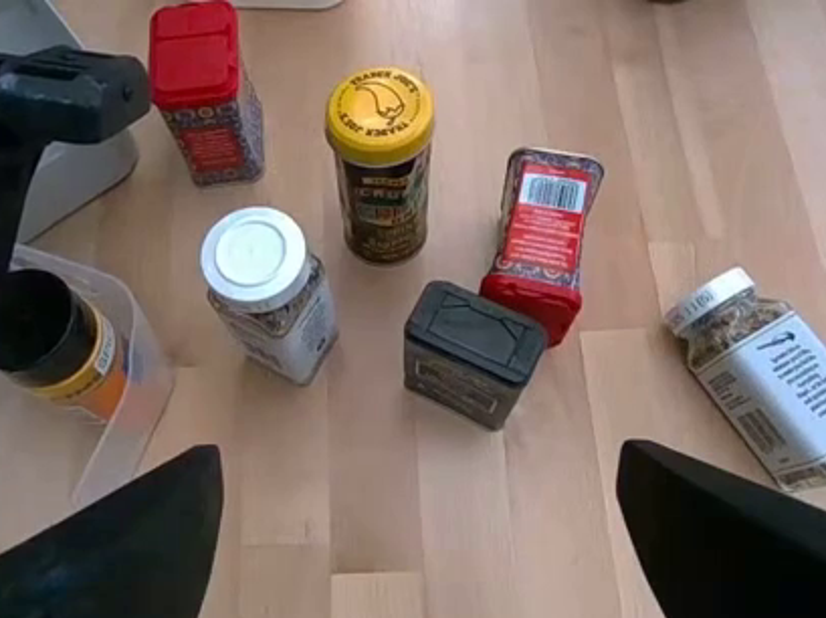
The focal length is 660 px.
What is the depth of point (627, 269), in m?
0.375
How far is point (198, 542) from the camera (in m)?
0.094
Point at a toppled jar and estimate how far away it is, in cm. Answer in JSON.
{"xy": [774, 378], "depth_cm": 30.5}
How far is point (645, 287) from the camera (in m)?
0.371
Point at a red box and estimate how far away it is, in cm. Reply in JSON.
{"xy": [544, 239], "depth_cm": 31.1}
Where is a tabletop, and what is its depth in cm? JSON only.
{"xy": [560, 586], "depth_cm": 32.2}
